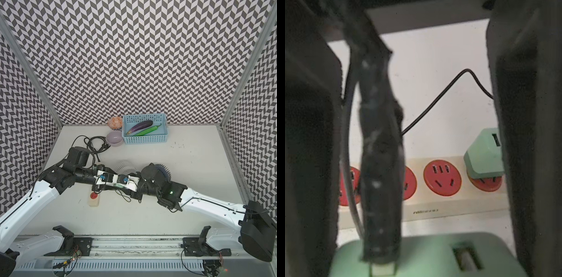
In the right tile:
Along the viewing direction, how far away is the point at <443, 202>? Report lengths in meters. roughly 0.349 meters
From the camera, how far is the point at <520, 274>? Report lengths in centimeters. roughly 7.2 centimeters
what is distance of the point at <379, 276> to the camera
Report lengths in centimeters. roughly 7.0 centimeters
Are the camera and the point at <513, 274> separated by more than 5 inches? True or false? false
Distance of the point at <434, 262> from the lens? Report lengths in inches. roughly 3.0 inches
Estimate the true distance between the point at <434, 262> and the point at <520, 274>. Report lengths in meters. roughly 0.016 meters
